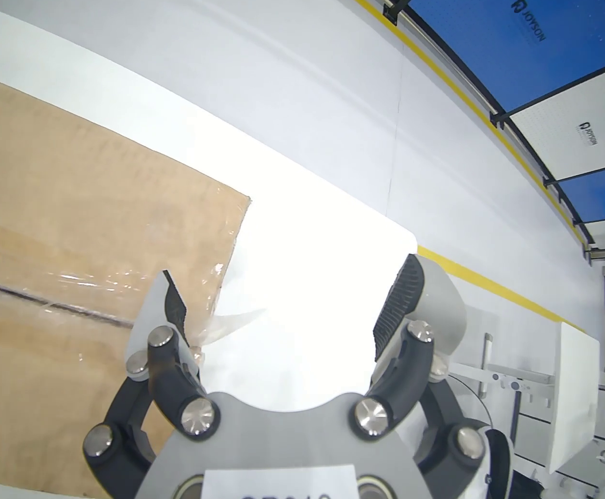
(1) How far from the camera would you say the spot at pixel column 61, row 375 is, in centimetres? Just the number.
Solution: 13.2
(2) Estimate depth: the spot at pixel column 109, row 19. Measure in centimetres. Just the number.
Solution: 80.3
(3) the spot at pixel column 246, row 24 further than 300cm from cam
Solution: nope
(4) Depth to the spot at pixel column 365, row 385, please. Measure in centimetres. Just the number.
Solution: 44.0
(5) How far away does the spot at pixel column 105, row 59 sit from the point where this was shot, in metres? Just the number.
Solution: 0.289
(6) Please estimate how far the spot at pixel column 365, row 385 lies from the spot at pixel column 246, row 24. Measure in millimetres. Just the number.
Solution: 1611
